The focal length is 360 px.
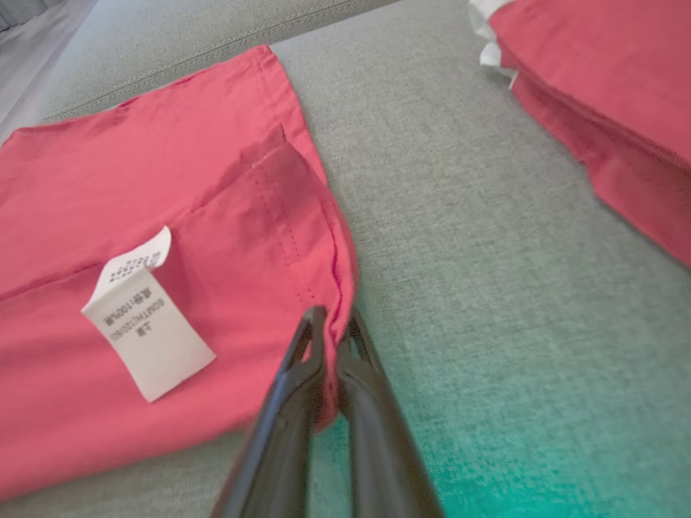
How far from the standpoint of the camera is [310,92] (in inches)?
7.47

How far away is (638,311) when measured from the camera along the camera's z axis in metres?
0.094

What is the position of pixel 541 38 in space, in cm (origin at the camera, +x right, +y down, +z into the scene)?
(6.9, -7.8, 13.3)

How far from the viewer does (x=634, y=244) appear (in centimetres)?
10.5

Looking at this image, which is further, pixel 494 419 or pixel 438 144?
pixel 438 144

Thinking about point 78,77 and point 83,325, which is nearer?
point 83,325

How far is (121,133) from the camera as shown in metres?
0.206

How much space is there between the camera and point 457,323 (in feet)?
0.328

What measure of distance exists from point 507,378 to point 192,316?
97 mm

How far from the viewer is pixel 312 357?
3.22 inches

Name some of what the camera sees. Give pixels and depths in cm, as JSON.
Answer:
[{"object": "label", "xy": [147, 335], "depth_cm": 9.9}, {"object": "red hem", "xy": [296, 215], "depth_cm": 12.9}]

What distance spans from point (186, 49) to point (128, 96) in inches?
3.30

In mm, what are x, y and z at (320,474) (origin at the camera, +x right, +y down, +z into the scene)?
(-6, 54, 84)

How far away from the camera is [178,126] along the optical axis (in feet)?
0.640

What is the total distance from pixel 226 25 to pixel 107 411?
414 mm

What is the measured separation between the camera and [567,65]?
0.399 feet

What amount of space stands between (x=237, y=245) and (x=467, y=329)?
81 millimetres

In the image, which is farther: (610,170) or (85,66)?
(85,66)
